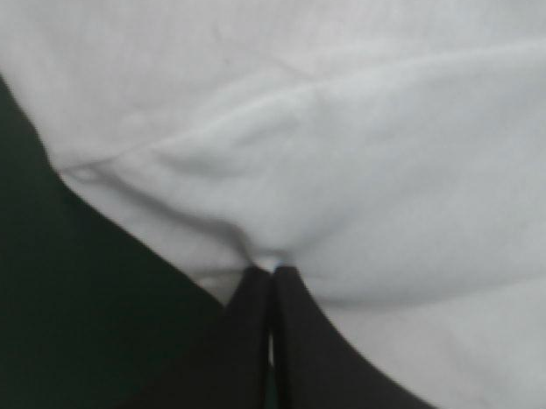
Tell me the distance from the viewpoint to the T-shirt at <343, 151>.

4.2 inches

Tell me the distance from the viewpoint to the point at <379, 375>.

2.8 inches

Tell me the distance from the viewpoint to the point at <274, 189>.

4.3 inches

